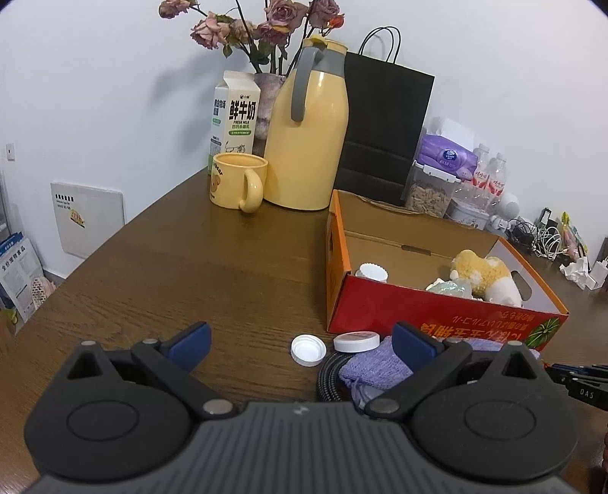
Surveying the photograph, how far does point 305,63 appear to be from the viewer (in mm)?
348

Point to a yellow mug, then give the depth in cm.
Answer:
(238, 181), 42.9 cm

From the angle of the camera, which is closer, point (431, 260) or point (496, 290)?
point (496, 290)

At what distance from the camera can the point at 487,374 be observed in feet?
0.22

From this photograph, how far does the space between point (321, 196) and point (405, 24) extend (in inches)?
20.25

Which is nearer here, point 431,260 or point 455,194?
point 431,260

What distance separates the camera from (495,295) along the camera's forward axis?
12.60 inches

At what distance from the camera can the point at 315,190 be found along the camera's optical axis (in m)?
0.49

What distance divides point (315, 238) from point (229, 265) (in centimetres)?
14.6

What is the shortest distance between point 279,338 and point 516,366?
0.670 feet

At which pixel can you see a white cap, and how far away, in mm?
[308, 350], 233 mm

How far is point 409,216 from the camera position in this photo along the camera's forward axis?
432 millimetres

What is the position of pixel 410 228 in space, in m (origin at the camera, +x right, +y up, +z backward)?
(0.178, 0.042, -0.441)

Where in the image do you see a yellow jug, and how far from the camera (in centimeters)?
(308,152), 44.9 centimeters

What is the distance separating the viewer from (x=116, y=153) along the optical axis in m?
0.72

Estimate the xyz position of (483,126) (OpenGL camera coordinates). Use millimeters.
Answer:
(491, 347, -596)

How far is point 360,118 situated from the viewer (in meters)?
0.55

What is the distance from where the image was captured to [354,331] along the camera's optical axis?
26.0cm

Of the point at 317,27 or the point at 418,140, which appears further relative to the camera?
the point at 418,140

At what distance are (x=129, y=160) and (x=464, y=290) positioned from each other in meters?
0.91
